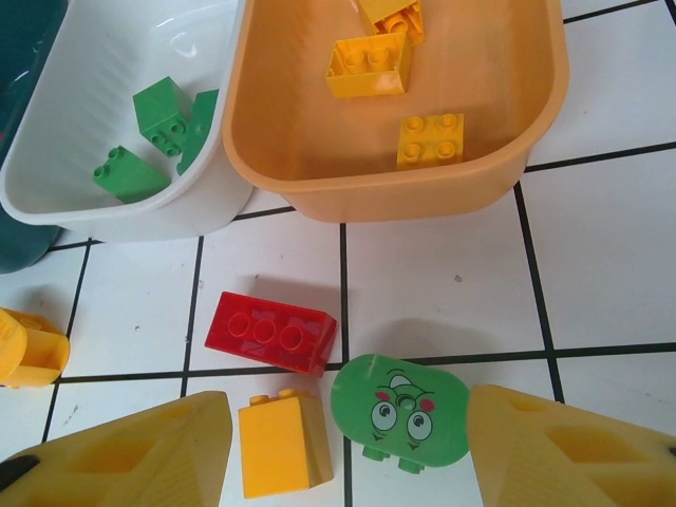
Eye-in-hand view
Prompt: Distance of the green lego at pixel [399, 412] from the lens?
Response: The depth is 17.5 centimeters.

Prompt: need distance the green lego at pixel [399, 412] to the surface at [543, 275]
Response: It's about 10.0 centimeters.

Prompt: Could you check which is nearer to the camera, the surface at [115, 365] or the surface at [543, 275]?
Response: The surface at [543, 275], it seems.

Prompt: From the camera, how far is the surface at [133, 329]?
Response: It's about 27.1 centimeters away.

